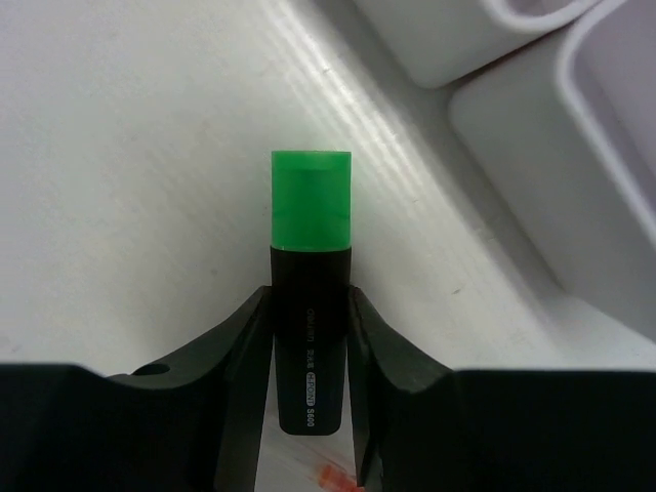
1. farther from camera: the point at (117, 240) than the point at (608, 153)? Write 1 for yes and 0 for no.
1
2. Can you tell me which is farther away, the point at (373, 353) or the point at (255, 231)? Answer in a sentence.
Of the pair the point at (373, 353) and the point at (255, 231), the one farther out is the point at (255, 231).
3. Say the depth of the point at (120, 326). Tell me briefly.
The depth of the point at (120, 326) is 6.0 inches.
